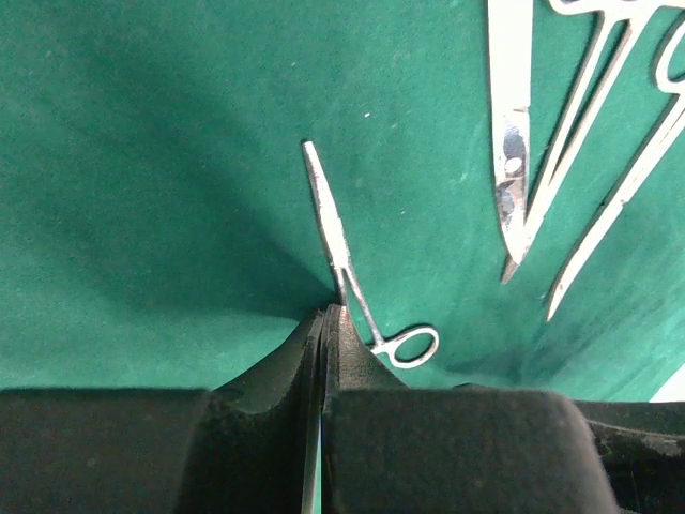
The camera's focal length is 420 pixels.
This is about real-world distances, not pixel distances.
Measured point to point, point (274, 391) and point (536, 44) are 10.4 cm apart.
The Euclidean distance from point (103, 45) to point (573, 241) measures 17.5 cm.
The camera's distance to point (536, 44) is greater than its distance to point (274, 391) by 3.0 cm.
